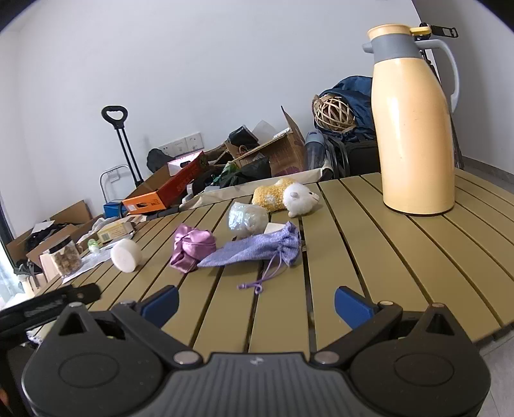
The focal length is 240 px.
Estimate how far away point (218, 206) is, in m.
0.66
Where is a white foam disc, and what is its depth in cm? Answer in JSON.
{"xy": [126, 255], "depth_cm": 40.0}
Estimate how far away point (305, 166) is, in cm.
76.0
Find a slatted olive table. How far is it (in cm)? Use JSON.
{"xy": [369, 257], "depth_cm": 27.5}
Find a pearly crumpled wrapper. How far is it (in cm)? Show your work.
Position in the image: (247, 217)
Edge pixels: (227, 218), (266, 224)
Span in pixels = √((266 - 227)² + (224 - 218)²) = 39 px
True span ≈ 6.6 cm
Depth = focal length × true span / span in pixels = 240 × 6.6 / 39 = 40.6 cm
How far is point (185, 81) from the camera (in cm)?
103.8
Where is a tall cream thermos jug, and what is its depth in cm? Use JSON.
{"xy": [414, 128], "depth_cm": 27.0}
